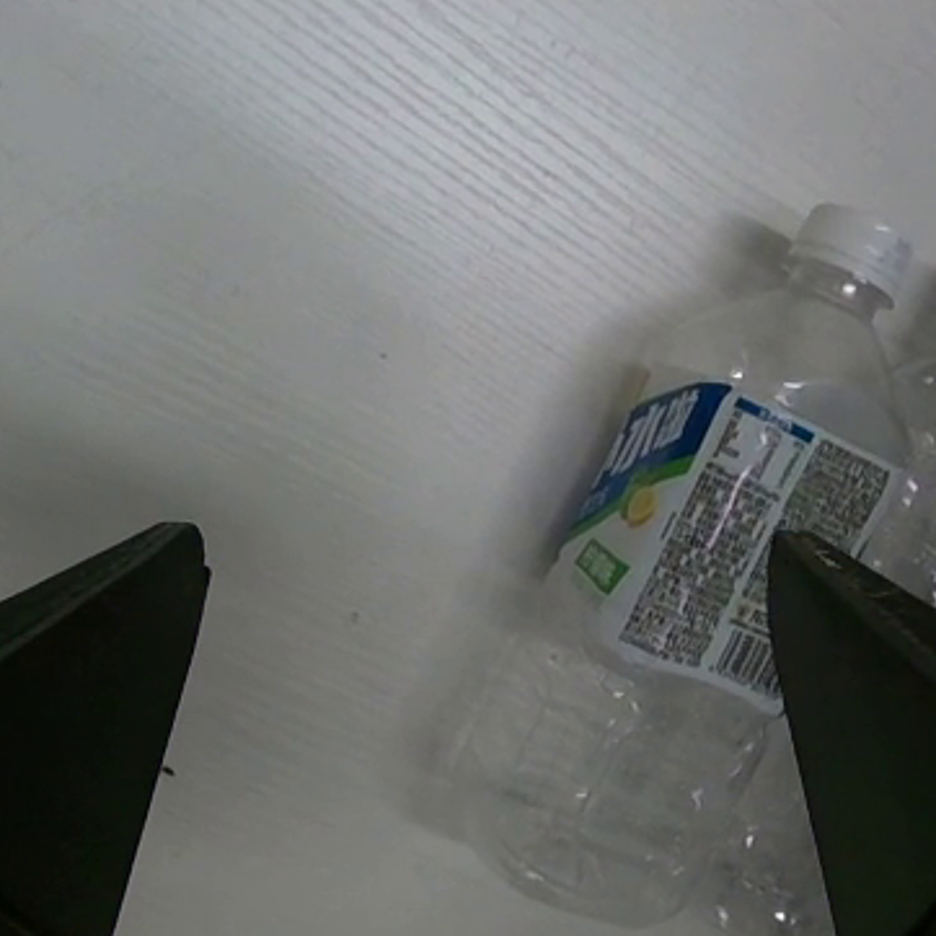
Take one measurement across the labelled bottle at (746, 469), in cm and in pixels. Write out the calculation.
Physical size ≈ 19.3 cm
Endpoints: (544, 897), (867, 215)
Apparent size = sqrt((867 - 544)^2 + (897 - 215)^2) = 755 px
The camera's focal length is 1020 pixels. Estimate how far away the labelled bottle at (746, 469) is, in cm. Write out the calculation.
Distance = focal length * physical size / apparent size = 1020 * 19.3 / 755 = 26.1 cm
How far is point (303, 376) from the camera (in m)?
0.274
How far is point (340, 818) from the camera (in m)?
0.301
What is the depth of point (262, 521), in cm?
27.8
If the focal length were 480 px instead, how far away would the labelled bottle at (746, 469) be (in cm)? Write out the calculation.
Distance = focal length * physical size / apparent size = 480 * 19.3 / 755 = 12.3 cm
